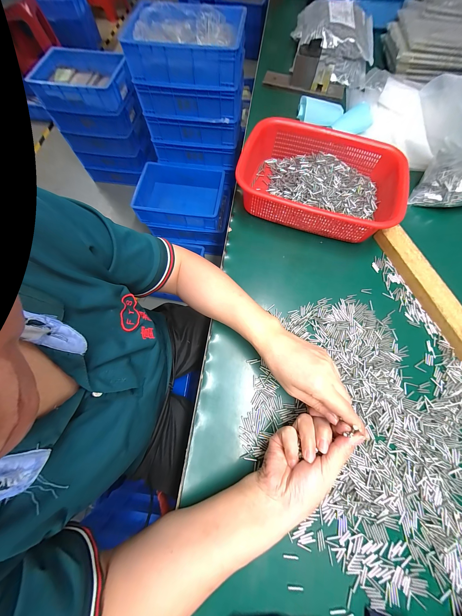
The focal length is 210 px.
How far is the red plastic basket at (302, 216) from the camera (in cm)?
40.7
